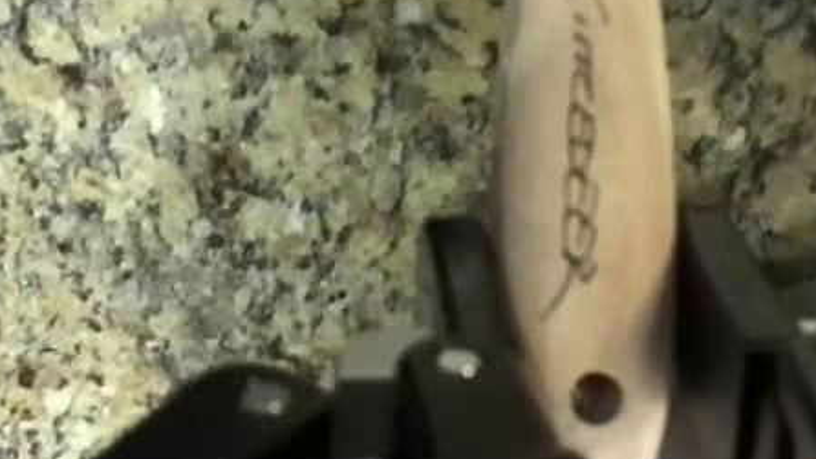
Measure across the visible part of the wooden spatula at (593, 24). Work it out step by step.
True size ~ 1.9 cm
Opposite edges: (511, 26), (662, 24)
Size in the image = sqrt((662 - 511)**2 + (26 - 24)**2) = 151 px
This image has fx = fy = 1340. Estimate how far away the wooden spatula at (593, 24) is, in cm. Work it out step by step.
Distance from the camera = focal length * true size / size in the image = 1340 * 1.9 / 151 = 16.9 cm
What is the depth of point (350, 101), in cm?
38.8
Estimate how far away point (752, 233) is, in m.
0.411
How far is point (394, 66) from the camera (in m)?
0.385
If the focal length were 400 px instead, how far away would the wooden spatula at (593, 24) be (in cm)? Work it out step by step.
Distance from the camera = focal length * true size / size in the image = 400 * 1.9 / 151 = 5.0 cm
